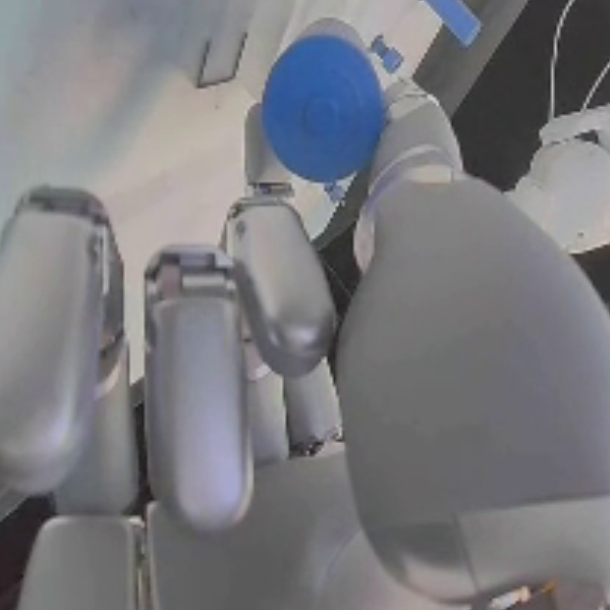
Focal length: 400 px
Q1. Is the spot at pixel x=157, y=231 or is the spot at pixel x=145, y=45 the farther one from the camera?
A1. The spot at pixel x=157, y=231

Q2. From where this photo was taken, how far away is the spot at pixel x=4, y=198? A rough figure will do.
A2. 4 inches

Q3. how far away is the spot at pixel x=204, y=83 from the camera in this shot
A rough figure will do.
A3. 5 inches

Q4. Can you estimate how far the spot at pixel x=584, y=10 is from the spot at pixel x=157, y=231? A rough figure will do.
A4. 29 inches

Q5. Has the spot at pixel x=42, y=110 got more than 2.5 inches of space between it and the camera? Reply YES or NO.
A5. YES

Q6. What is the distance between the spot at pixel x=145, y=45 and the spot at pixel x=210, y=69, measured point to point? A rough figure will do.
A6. 1 inch

